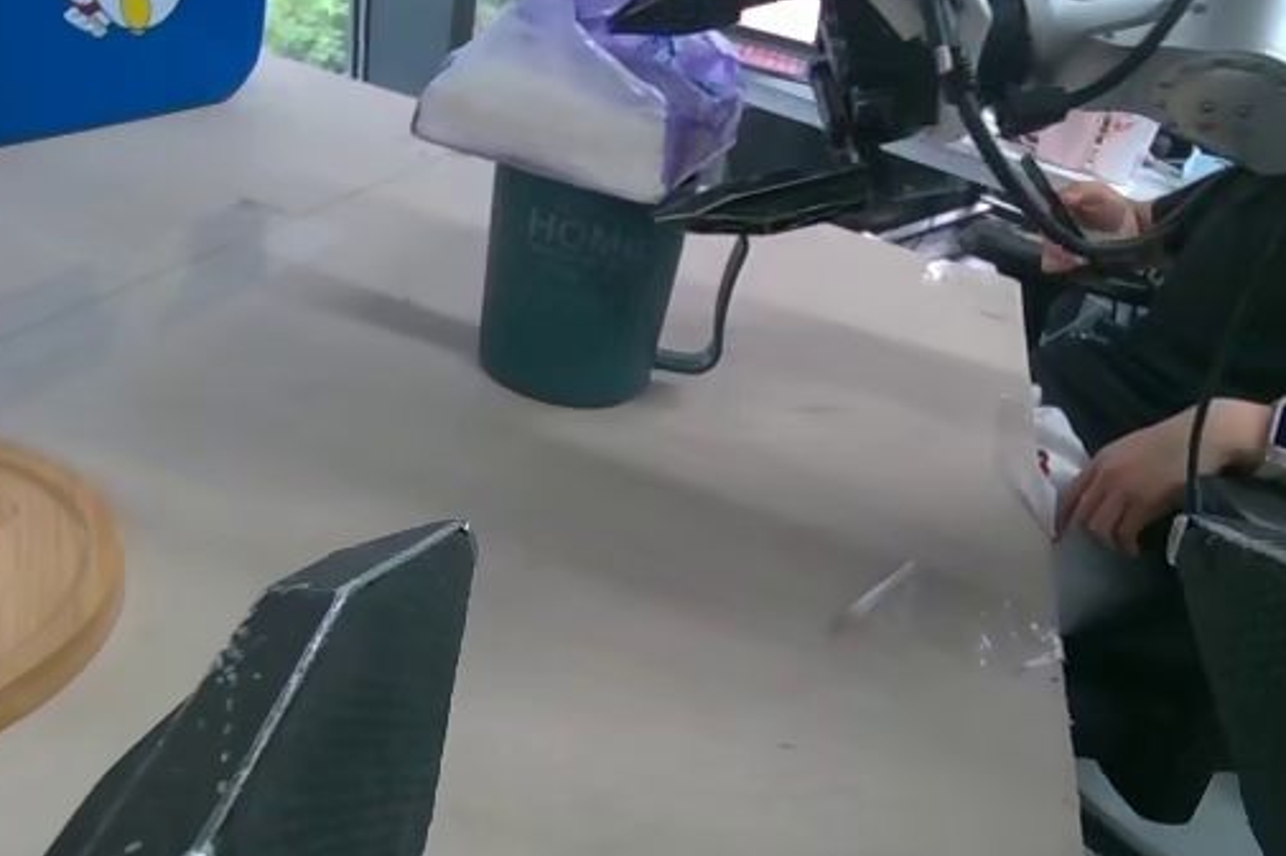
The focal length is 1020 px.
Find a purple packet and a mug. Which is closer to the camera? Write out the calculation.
Purple packet: pixel (586, 87), depth ≈ 33.7 cm
Mug: pixel (579, 286), depth ≈ 37.8 cm
Compare the depths: 33.7 < 37.8
Closer to the camera: purple packet
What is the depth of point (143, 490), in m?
0.299
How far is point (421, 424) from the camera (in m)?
0.369
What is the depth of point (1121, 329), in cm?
101.3
